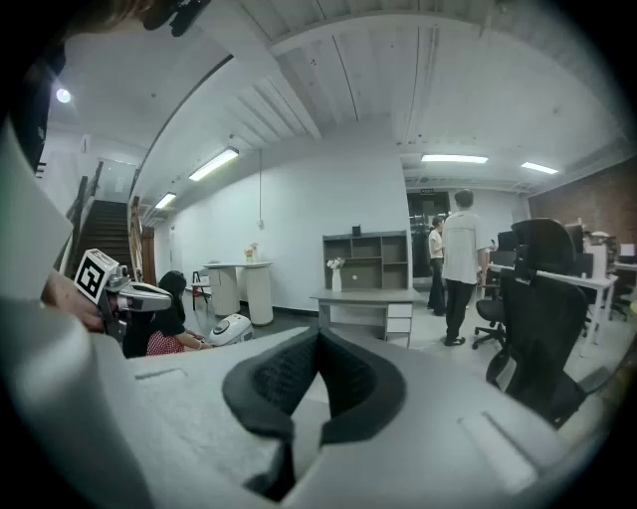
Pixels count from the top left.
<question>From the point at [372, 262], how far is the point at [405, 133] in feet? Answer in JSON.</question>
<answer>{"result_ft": 8}</answer>
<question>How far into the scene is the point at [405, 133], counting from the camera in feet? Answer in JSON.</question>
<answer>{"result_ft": 7}</answer>
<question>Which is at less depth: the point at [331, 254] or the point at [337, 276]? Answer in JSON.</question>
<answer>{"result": "point at [337, 276]"}</answer>
